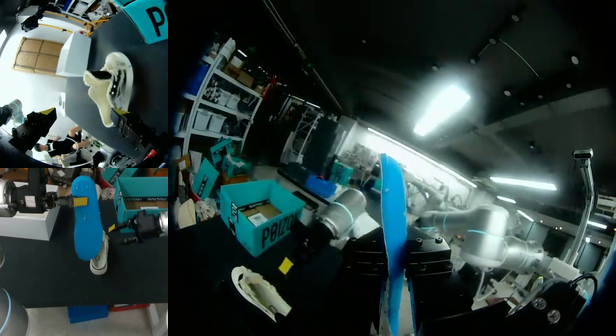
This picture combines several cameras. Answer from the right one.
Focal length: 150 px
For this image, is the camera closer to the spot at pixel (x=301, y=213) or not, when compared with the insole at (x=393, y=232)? No.
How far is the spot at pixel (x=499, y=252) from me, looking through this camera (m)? Looks like 0.244 m.
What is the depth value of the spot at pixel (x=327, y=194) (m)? About 1.431 m.
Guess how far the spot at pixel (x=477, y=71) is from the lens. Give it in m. 1.563 m from the camera.
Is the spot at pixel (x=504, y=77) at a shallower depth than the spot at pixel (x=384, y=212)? No.
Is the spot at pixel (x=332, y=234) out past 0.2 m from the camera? Yes.
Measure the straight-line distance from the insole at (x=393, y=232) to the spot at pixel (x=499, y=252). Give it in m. Just about 0.322 m.
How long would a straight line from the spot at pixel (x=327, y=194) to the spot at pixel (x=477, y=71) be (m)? Around 2.607 m.
